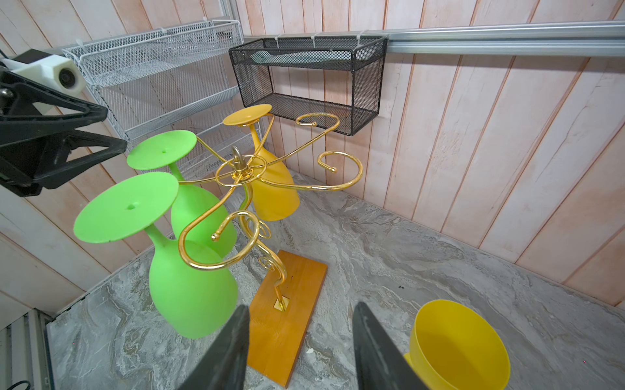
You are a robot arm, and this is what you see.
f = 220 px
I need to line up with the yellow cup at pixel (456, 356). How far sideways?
right: 19.6 cm
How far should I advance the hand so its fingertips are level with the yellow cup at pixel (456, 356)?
9.8 cm
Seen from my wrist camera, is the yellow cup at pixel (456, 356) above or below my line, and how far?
down: 20.6 cm
